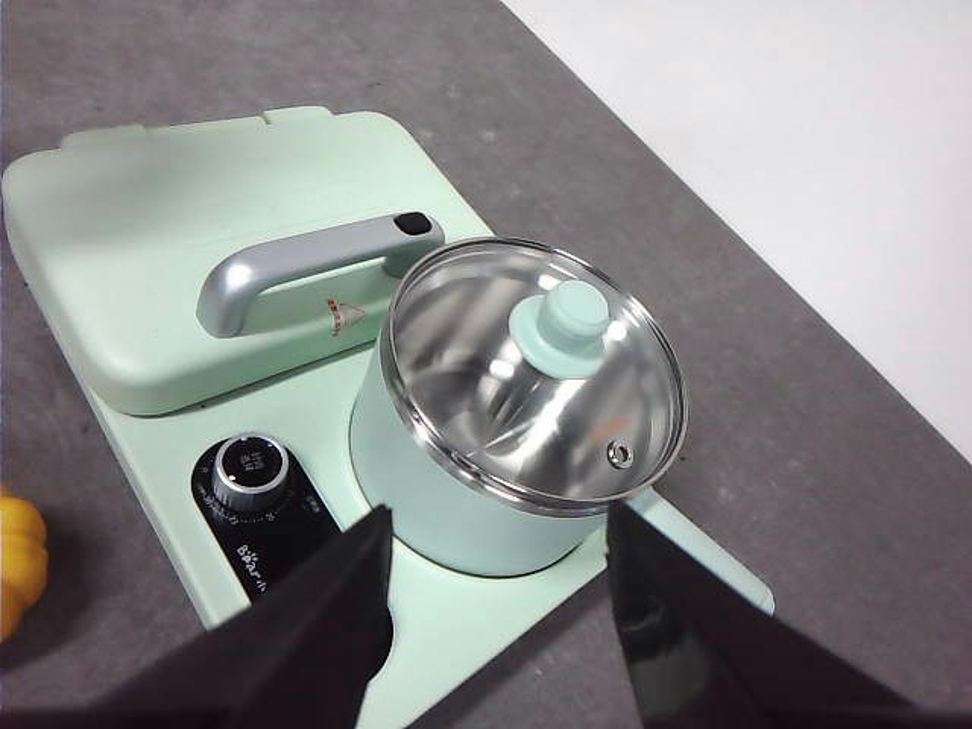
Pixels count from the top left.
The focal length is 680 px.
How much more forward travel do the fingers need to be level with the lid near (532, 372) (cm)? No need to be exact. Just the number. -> 20
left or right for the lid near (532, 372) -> right
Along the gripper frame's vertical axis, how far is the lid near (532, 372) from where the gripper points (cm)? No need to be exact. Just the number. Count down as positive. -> 5
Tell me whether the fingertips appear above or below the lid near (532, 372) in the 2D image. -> below
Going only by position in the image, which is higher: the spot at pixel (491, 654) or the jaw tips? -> the jaw tips
